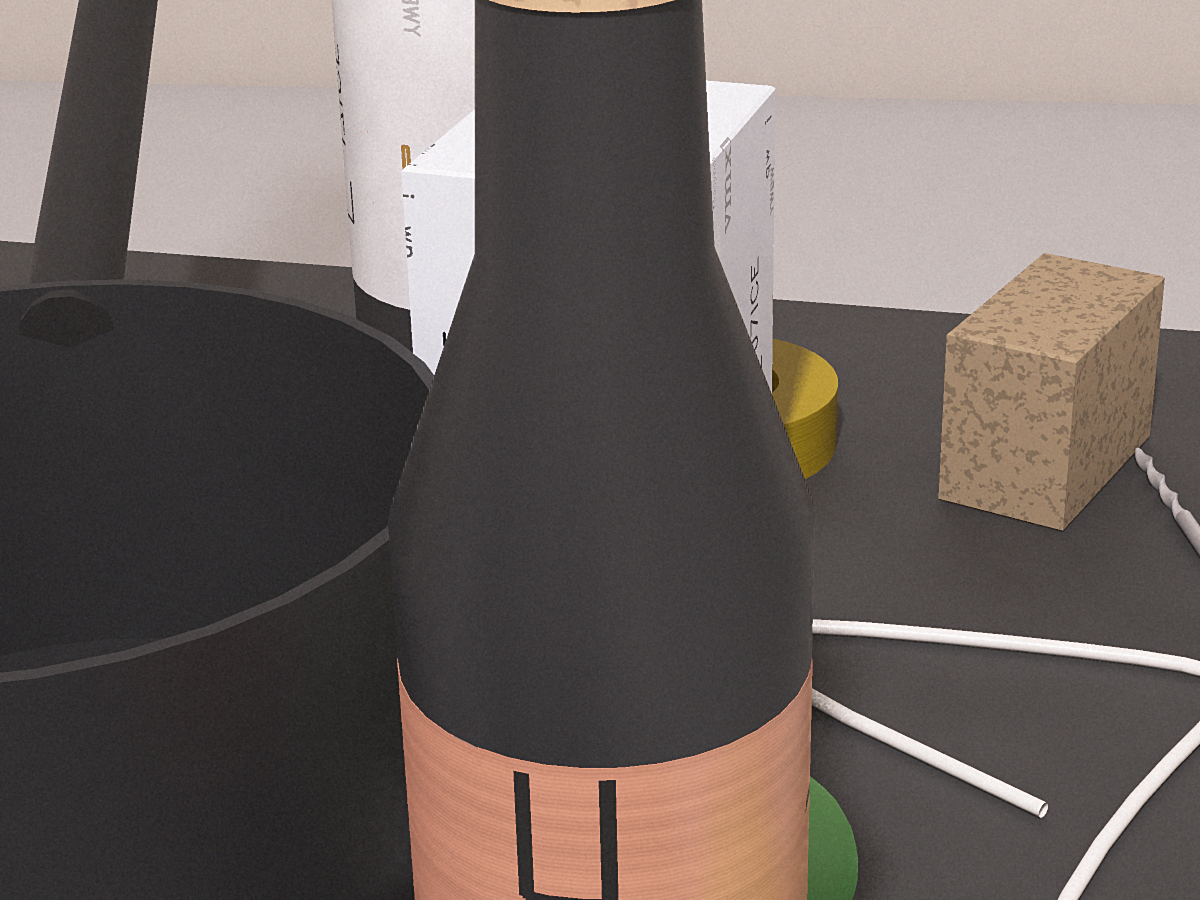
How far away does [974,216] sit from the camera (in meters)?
2.853

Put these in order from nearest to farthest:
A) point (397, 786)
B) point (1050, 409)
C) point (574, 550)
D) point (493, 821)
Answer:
1. point (574, 550)
2. point (493, 821)
3. point (397, 786)
4. point (1050, 409)

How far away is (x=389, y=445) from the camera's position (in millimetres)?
491

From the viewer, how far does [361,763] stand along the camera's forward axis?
1.362 ft

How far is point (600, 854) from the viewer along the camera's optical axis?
1.026ft

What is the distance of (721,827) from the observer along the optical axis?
31.6 centimetres

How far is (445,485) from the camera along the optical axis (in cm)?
30.4

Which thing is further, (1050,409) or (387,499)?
(1050,409)

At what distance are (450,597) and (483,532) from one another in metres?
0.011

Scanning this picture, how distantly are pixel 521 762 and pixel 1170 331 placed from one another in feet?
1.472

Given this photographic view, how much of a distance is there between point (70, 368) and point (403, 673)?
0.735ft

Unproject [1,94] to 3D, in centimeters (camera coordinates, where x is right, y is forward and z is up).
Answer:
(-88.3, 338.2, 52.5)

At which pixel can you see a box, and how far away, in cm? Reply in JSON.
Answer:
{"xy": [1049, 389], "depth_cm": 58.1}

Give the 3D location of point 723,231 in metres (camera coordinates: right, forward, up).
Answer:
(0.027, 0.509, 0.049)

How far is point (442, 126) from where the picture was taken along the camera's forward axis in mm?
607

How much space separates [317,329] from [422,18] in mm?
130

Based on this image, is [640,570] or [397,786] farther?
[397,786]

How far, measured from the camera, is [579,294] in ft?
0.954
